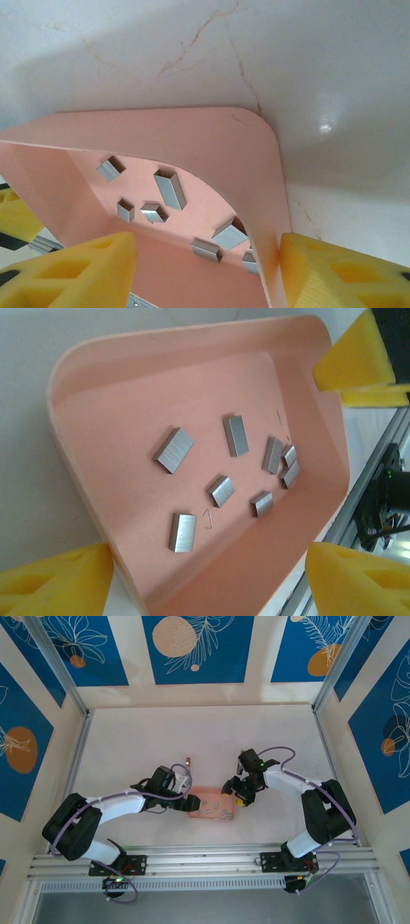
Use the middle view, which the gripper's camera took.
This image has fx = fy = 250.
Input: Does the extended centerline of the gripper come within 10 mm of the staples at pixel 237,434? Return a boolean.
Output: False
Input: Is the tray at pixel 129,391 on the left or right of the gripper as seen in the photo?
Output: Left.
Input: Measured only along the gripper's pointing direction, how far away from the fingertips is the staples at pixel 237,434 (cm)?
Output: About 8.7 cm, forward only.
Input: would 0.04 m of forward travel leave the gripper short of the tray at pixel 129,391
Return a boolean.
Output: True
